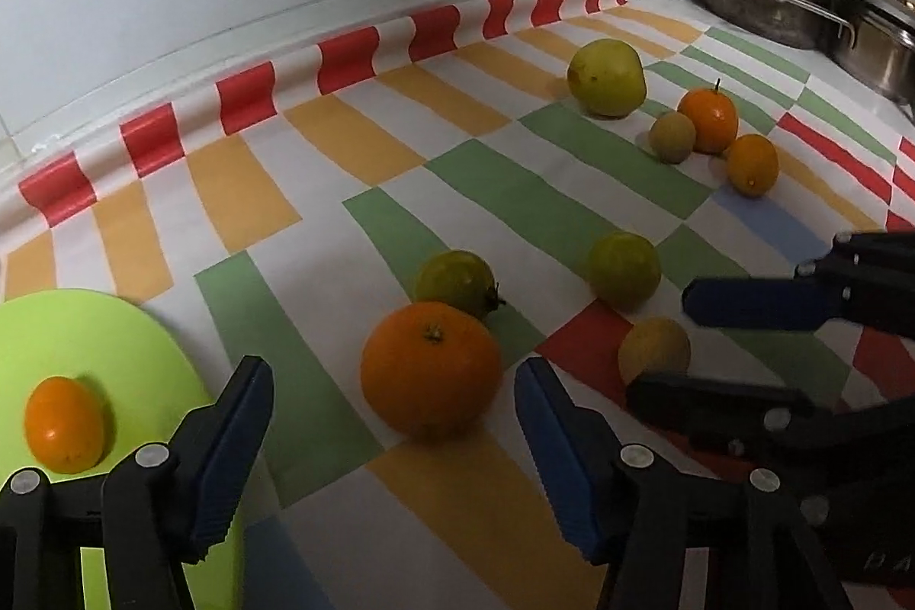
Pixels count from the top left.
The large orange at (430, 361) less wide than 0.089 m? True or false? True.
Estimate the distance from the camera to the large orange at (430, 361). Around 0.124 m.
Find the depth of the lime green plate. Around 0.139 m.
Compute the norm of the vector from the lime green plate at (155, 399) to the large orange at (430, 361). Around 0.095 m.
